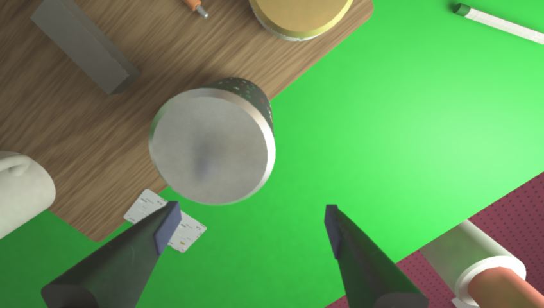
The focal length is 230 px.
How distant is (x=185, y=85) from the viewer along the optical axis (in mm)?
223

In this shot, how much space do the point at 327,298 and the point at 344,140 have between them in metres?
0.244

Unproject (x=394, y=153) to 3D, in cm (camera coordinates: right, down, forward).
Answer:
(13.5, 0.0, 25.4)

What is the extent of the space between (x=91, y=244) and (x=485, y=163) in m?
0.485

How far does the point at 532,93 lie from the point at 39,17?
0.452 metres

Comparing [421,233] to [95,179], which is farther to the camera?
[421,233]

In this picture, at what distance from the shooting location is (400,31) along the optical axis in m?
0.210

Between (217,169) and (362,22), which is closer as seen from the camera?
(217,169)

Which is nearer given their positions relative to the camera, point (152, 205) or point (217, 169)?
point (217, 169)

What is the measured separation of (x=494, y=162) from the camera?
10.22 inches

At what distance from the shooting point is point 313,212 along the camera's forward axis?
281mm

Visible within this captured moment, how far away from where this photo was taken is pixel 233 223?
11.22 inches

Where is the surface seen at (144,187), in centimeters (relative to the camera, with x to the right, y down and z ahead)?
(-14.6, 3.8, 26.3)

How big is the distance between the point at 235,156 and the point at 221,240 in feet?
0.657

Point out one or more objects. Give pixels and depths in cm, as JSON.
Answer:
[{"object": "pencil", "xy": [498, 22], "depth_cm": 20.2}, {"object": "card", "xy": [184, 230], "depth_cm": 28.6}, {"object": "can", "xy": [215, 142], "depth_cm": 12.9}, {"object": "block", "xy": [85, 45], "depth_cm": 19.0}]

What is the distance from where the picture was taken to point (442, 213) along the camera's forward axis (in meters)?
0.284

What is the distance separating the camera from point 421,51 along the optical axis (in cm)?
21.6

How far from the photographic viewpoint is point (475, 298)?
0.293m
